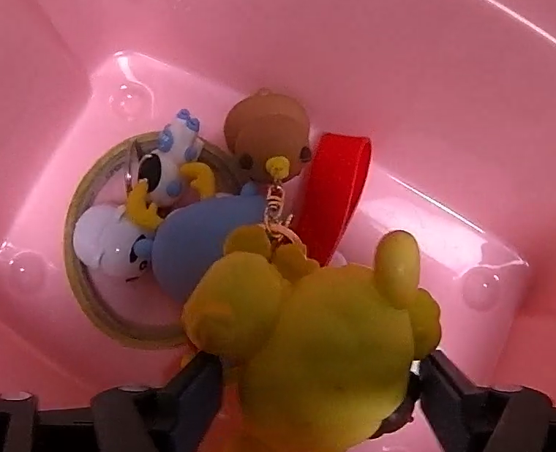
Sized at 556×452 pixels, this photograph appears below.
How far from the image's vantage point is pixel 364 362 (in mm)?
116

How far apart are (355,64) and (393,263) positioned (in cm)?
8.7

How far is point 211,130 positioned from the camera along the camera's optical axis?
0.773 ft

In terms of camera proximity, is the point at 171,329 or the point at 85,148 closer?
the point at 171,329

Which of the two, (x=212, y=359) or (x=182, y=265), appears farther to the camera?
(x=182, y=265)

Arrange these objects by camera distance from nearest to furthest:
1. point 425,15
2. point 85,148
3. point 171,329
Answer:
point 425,15 → point 171,329 → point 85,148

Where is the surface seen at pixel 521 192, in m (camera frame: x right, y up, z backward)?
(0.093, 0.013, -0.194)

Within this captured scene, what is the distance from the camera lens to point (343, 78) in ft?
0.628

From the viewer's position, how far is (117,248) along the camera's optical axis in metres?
0.199

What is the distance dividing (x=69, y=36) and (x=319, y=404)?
0.580 ft

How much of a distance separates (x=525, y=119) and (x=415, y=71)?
0.126ft

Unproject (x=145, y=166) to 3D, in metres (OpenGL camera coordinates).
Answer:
(-0.049, 0.022, -0.199)

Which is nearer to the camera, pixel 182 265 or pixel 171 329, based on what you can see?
pixel 182 265

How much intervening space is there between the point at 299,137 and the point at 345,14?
5.9cm

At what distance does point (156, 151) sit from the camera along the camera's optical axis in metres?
0.203

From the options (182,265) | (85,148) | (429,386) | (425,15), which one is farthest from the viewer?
(85,148)

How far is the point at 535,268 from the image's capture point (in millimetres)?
223

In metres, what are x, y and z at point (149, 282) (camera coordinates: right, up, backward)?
(-0.051, -0.022, -0.213)

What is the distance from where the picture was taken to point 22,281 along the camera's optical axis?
220 mm

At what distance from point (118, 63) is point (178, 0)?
0.205 feet

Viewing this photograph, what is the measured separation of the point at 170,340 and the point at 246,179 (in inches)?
2.76

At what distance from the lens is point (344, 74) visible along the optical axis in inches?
7.44

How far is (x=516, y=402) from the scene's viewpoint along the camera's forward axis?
0.086 m
